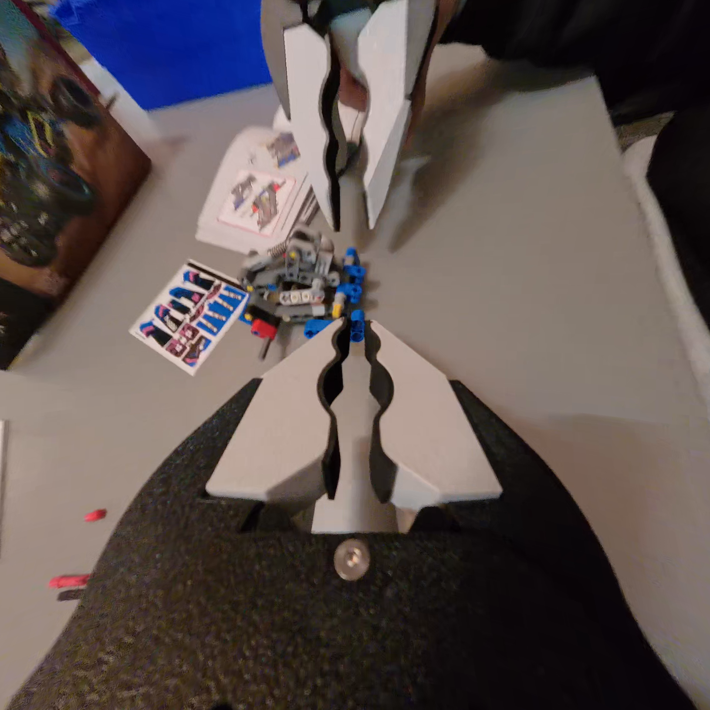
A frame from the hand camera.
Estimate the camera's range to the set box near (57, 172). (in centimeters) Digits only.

26.1

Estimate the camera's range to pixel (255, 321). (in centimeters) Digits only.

18.6

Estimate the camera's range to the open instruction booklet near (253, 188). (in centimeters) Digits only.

25.8

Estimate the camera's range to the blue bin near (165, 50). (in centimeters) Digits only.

33.1

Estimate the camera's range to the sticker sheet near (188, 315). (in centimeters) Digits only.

23.7

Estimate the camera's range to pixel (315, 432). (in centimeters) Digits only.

7.8

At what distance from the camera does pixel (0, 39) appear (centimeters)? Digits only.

22.2

